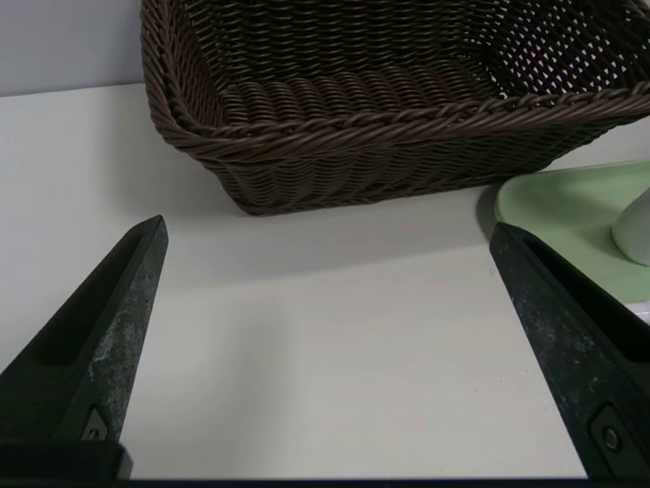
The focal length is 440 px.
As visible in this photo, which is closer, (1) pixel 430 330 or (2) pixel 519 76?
(1) pixel 430 330

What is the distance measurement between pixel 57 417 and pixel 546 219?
12.28 inches

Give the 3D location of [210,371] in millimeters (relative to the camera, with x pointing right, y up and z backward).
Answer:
(-62, -69, -233)

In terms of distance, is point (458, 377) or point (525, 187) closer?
point (458, 377)

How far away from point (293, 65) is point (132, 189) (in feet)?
0.539

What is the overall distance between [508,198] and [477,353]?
4.43 inches

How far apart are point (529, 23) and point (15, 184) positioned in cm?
39.9

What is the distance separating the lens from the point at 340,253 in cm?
28.2

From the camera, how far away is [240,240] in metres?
0.283

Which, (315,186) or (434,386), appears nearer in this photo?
(434,386)

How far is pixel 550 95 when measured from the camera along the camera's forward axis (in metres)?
0.226

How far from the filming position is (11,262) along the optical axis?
261mm

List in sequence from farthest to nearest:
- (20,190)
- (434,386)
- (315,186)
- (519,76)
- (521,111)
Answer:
(519,76) → (20,190) → (315,186) → (434,386) → (521,111)

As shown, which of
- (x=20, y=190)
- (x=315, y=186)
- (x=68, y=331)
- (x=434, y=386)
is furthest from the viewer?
(x=20, y=190)

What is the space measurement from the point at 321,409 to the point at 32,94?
13.76 inches

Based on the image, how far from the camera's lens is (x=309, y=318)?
255 mm

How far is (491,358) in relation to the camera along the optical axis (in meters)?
0.250

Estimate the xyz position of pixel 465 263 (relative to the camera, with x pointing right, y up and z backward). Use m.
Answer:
(0.089, -0.012, -0.285)

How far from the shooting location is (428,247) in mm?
291

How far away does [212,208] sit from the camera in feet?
0.971

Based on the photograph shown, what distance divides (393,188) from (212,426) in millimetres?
183

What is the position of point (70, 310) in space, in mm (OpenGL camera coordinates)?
(-49, -13, -81)

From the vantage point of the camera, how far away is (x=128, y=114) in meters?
0.344
